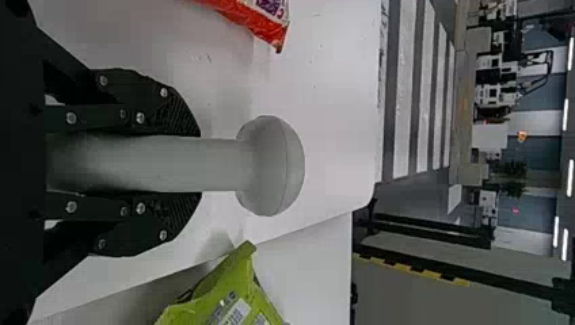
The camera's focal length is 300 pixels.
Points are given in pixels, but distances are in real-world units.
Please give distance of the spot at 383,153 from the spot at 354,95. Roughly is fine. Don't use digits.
two hundred forty-one centimetres

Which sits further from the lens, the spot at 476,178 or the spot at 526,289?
the spot at 476,178

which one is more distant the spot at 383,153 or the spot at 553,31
the spot at 553,31

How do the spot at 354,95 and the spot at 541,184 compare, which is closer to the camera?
the spot at 354,95

